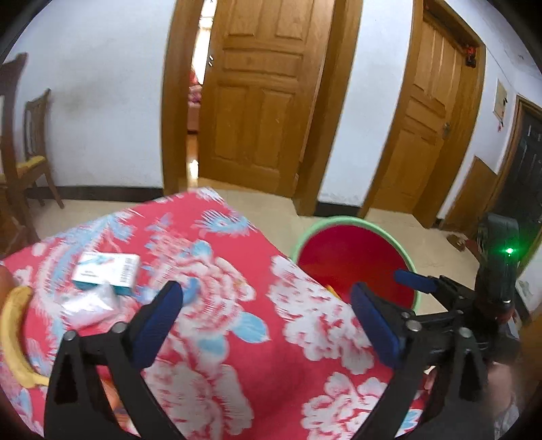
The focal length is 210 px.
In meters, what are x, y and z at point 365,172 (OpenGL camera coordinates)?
(0.649, 0.345, -1.260)

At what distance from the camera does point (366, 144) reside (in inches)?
44.65

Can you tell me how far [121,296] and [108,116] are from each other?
4.137 feet

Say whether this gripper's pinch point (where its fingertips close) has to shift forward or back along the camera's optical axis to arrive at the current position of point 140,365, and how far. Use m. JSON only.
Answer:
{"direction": "back", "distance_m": 0.075}

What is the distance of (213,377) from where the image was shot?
14.5 cm

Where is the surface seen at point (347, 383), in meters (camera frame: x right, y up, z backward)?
(0.080, -0.160, -0.152)

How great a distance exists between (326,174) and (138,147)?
117.9 cm

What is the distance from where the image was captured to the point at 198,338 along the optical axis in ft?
0.573

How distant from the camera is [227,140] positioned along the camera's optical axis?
4.661ft

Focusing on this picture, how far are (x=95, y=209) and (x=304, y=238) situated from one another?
148.5cm

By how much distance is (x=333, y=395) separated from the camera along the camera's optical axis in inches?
5.55

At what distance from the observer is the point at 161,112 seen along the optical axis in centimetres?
90.8

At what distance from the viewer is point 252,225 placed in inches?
13.30

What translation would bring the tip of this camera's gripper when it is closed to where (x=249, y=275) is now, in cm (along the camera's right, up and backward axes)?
(-2.4, -2.9, -12.3)

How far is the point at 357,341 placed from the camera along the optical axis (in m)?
0.194

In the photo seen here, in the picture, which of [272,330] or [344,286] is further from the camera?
[344,286]

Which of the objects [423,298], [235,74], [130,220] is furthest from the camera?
[235,74]

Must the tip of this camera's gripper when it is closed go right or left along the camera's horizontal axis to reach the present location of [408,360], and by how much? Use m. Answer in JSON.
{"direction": "right", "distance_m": 0.048}

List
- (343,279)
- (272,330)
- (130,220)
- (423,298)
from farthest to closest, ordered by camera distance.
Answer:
1. (423,298)
2. (343,279)
3. (130,220)
4. (272,330)

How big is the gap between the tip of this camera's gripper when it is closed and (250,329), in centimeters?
9.9

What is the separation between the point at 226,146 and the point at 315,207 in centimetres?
78.6

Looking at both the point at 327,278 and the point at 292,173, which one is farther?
the point at 292,173

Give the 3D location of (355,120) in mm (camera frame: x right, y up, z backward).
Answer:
(512, 608, -1037)

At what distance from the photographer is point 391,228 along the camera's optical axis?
59.72 inches

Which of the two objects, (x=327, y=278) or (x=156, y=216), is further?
(x=327, y=278)

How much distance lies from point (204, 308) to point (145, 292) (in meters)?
0.068

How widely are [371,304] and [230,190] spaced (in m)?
1.526
